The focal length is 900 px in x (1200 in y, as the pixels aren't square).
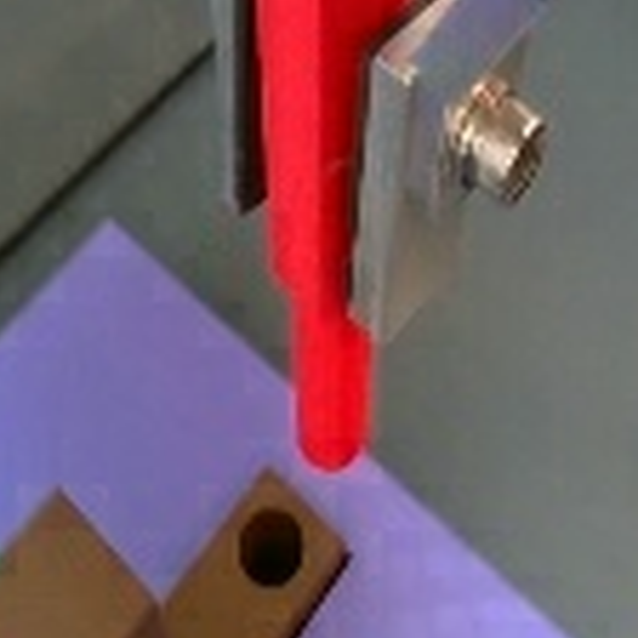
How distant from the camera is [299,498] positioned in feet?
0.850

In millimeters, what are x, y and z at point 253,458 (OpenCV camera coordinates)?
(-21, 33, 277)

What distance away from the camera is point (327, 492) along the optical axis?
27.1 cm

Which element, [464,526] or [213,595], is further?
[464,526]

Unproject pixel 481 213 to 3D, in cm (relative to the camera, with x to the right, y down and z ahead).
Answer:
(7.1, -3.4, 39.7)

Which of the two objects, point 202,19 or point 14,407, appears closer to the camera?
point 14,407

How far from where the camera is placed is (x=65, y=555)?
174mm

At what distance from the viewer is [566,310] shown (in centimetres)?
37.1

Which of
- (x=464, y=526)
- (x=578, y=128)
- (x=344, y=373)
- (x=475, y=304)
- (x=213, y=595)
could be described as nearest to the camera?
(x=344, y=373)

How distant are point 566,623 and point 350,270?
19.7 centimetres

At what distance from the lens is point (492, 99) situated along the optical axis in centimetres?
11.5

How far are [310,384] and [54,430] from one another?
14.1 centimetres

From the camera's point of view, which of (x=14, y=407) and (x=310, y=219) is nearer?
(x=310, y=219)

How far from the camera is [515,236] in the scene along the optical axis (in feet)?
1.281

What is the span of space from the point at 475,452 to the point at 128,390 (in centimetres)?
13.4

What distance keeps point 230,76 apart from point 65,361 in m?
0.175

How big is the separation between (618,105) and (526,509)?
0.566 ft

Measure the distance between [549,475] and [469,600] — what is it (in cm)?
9.3

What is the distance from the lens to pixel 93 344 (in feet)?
0.978

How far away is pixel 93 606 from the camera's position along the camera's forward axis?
169 millimetres

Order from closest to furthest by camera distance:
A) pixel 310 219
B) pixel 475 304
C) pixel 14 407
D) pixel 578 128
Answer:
pixel 310 219, pixel 14 407, pixel 475 304, pixel 578 128

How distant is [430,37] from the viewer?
115 mm

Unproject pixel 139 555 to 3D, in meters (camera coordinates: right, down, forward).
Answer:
(-0.054, 0.053, 0.261)
